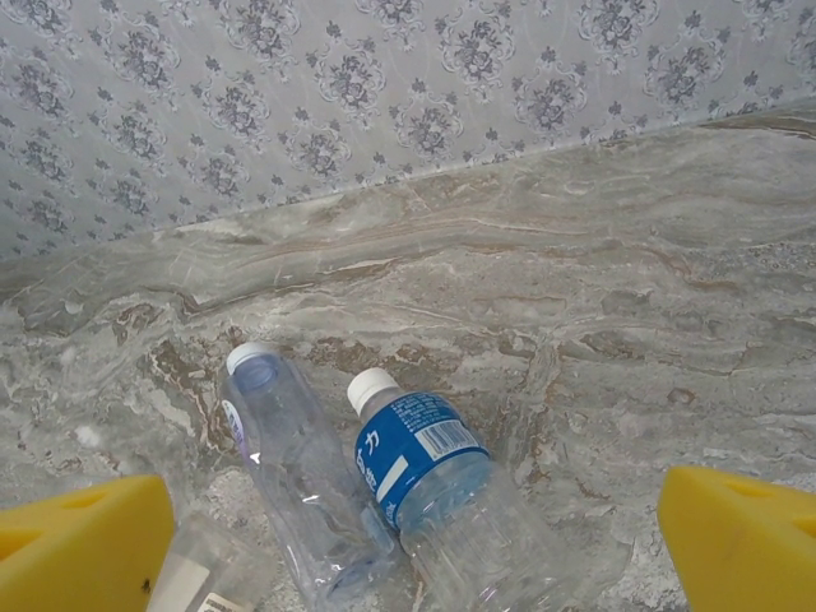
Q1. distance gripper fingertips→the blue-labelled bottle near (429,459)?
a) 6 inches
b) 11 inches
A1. a) 6 inches

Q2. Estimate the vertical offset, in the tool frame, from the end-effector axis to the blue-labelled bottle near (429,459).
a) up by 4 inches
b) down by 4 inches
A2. b) down by 4 inches

